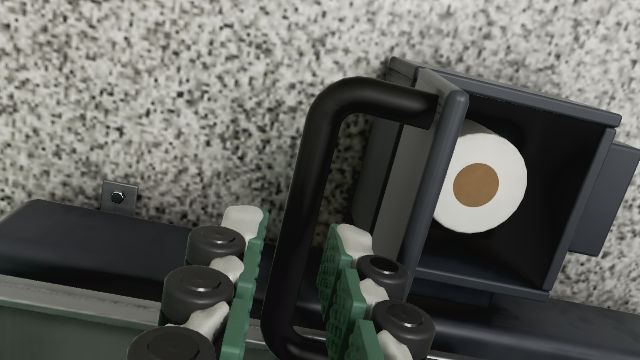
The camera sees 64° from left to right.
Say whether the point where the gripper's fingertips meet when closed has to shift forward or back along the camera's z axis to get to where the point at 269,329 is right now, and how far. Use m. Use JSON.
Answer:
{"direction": "forward", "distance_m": 0.040}

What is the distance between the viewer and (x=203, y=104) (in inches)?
13.42

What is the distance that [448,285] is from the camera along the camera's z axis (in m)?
0.335

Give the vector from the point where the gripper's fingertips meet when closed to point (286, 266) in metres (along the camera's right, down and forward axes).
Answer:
(-0.004, 0.003, 0.033)

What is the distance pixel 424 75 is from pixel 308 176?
90 mm

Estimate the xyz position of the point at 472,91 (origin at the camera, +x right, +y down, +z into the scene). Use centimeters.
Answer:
(8.1, -4.7, 27.2)

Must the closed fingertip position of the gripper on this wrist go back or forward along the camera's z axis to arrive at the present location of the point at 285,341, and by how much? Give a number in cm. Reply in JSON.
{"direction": "forward", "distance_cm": 4.2}

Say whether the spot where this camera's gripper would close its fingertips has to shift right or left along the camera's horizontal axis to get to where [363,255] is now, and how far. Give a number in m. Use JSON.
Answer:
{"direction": "right", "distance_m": 0.020}

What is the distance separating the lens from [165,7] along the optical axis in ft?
1.055

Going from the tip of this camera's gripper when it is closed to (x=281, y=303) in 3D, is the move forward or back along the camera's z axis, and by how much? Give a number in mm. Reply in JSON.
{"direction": "forward", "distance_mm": 37}

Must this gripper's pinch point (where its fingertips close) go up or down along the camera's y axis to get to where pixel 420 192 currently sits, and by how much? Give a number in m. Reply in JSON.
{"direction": "up", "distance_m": 0.024}

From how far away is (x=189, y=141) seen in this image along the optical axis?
348mm

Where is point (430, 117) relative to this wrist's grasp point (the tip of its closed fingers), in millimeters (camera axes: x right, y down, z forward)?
(42, -47, 13)

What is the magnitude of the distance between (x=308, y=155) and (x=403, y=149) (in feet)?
0.254

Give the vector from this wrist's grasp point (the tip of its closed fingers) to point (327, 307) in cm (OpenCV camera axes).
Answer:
(1.0, 0.9, -0.1)

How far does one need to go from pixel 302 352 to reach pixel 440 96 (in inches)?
4.12

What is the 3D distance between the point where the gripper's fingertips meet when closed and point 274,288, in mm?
39

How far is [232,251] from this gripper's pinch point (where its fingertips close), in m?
0.025

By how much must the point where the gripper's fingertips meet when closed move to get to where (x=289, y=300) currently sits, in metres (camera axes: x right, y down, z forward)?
(-0.003, 0.016, 0.037)

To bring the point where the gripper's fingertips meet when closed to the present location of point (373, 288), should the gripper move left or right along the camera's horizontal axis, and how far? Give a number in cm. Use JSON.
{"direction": "right", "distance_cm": 2.1}
